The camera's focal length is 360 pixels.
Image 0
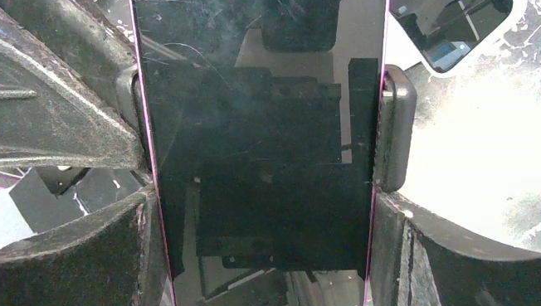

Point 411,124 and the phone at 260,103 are 46 mm apart.
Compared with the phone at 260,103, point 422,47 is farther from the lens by 151 mm.
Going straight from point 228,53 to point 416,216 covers 68 mm.
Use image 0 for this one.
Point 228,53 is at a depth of 100 mm.
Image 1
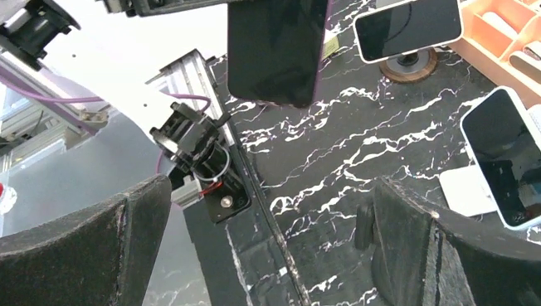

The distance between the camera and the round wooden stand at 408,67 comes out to 576 mm.
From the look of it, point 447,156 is 491 mm from the camera.
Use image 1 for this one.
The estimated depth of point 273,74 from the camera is 265 mm.
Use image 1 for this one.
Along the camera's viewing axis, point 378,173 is 516 mm out.
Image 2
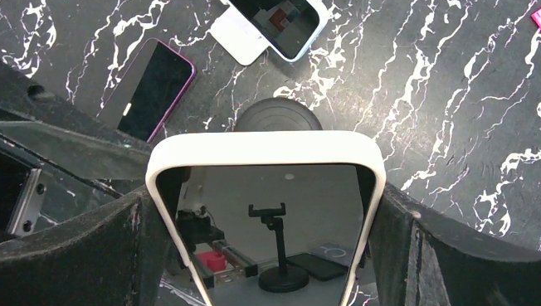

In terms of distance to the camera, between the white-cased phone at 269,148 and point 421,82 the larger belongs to point 421,82.
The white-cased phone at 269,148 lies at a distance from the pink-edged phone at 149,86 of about 376 mm.
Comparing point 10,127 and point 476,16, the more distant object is point 476,16.
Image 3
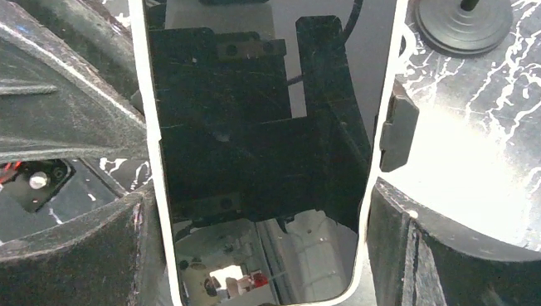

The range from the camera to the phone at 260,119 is 109 mm.
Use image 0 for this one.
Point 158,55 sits 101 mm from the camera.
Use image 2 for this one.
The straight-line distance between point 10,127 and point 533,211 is 510 mm.
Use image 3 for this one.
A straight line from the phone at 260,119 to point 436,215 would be 56 mm long.
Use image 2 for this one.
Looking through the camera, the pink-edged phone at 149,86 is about 441 mm away.
